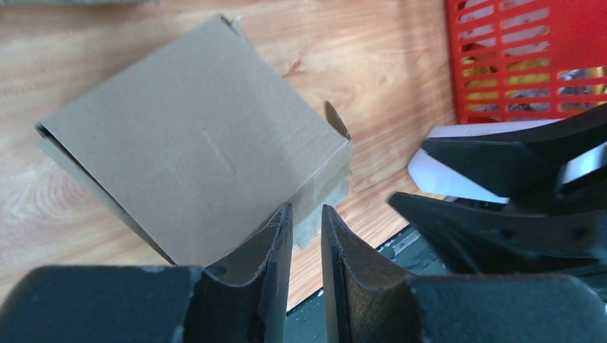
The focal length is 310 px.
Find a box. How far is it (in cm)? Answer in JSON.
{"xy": [197, 144], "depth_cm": 15.0}
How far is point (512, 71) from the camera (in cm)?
32.6
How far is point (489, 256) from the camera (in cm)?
18.7
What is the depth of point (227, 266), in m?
0.076
